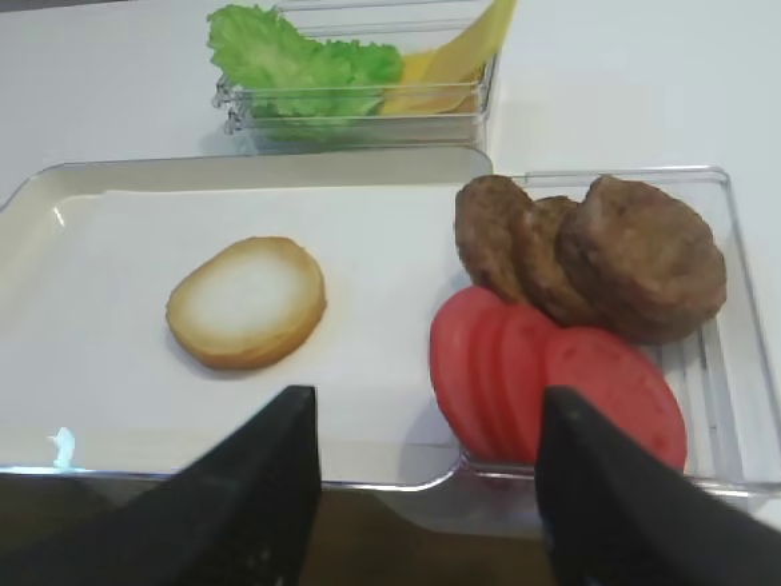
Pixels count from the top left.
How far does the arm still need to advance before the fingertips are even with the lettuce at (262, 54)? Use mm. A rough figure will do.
423
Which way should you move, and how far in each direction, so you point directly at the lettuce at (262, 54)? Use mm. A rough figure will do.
left by 124, then up by 59
